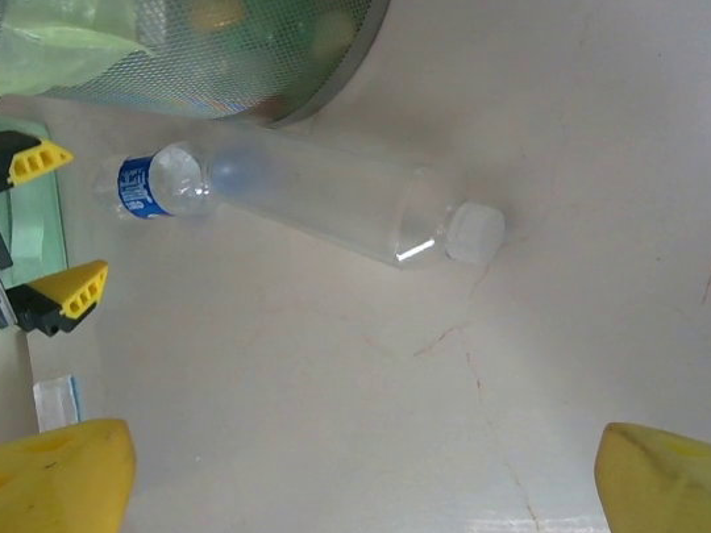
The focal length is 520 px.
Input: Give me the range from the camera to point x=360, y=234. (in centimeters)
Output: 28.0
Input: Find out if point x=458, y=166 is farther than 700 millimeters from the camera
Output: No.
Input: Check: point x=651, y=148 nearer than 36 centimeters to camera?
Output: Yes.
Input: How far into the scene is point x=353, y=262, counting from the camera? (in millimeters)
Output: 355
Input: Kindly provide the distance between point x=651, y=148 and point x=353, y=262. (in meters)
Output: 0.189
